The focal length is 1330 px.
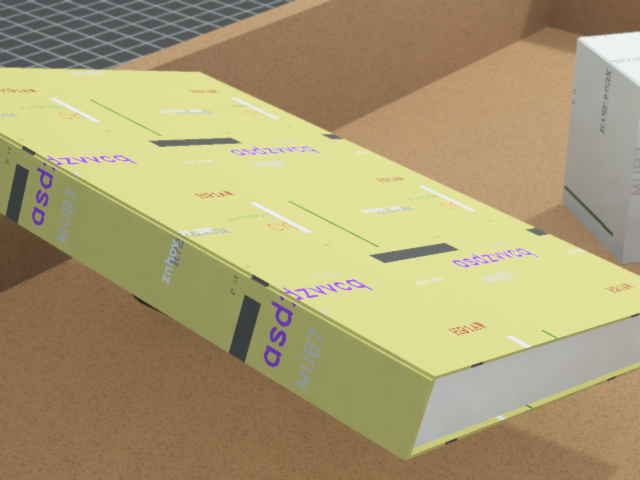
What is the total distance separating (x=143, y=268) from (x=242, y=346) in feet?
0.136

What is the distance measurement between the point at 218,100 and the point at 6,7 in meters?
0.408

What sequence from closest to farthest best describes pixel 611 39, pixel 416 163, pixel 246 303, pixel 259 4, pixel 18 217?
pixel 246 303 < pixel 18 217 < pixel 611 39 < pixel 416 163 < pixel 259 4

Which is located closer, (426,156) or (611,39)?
(611,39)

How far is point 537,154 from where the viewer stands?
2.218 feet

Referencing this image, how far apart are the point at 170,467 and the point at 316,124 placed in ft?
0.919

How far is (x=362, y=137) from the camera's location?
695mm

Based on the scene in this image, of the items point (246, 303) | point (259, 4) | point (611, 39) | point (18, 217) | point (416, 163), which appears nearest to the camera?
point (246, 303)

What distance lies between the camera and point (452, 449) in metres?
0.458

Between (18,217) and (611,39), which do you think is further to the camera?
(611,39)

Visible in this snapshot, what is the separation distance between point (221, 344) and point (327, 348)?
3.6cm

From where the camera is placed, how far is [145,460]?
1.485 ft

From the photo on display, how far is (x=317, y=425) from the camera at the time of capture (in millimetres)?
470

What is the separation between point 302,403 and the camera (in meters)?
0.482

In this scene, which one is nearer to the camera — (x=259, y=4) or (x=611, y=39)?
(x=611, y=39)

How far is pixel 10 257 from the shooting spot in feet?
1.805

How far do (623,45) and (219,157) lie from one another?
0.214m

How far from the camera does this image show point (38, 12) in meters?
0.885

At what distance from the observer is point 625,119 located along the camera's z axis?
21.78 inches

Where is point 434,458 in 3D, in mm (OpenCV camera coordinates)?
(39, 75, 454)

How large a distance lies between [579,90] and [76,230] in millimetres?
279

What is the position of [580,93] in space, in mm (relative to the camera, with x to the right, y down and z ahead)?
(116, -65, 592)

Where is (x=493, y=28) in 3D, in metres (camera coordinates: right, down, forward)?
(0.104, -0.127, 0.799)
